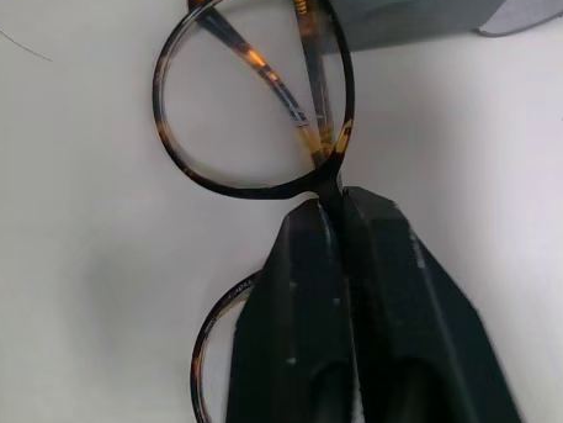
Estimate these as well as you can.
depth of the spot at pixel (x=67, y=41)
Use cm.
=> 10.9 cm
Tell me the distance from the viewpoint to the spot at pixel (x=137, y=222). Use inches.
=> 4.3 in
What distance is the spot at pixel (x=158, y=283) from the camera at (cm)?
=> 10.8 cm
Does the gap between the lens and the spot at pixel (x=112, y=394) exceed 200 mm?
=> nope
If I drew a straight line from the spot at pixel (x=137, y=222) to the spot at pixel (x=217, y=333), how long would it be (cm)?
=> 3.0 cm
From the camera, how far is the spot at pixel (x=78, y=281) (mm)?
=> 104 mm
